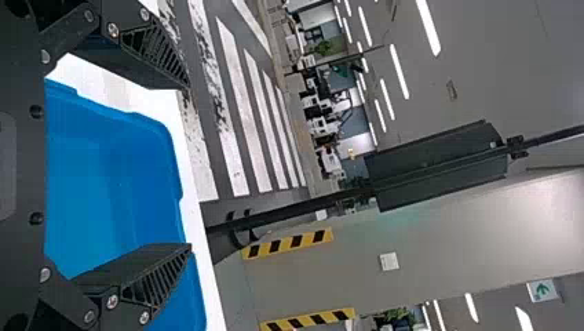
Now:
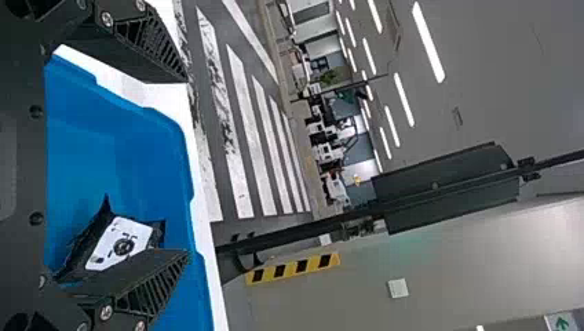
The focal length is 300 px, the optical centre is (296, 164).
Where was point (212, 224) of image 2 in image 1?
[208, 204]
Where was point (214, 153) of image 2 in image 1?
[207, 130]
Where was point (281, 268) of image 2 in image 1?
[276, 243]
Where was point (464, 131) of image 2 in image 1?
[459, 104]
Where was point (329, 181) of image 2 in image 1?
[324, 155]
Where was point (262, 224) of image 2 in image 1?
[257, 200]
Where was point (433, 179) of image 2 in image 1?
[424, 158]
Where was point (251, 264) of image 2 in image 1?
[247, 240]
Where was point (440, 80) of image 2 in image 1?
[435, 53]
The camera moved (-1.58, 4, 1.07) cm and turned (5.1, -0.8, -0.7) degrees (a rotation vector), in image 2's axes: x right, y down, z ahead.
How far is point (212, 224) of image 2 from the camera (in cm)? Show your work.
In image 1: (208, 204)
Lens distortion: small
With the camera's turn undone = (208, 204) rotated by (-5.1, 0.8, 0.7) degrees = (211, 230)
Disparity in y = 230 − 224 = 6 px, too small to triangulate
Estimated depth ≈ 220.4 cm
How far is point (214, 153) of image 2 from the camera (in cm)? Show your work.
In image 1: (207, 130)
Lens distortion: small
With the camera's turn undone = (207, 130) rotated by (-5.1, 0.8, 0.7) degrees = (212, 156)
Disparity in y = 156 − 153 = 3 px, too small to triangulate
Estimated depth ≈ 257.0 cm
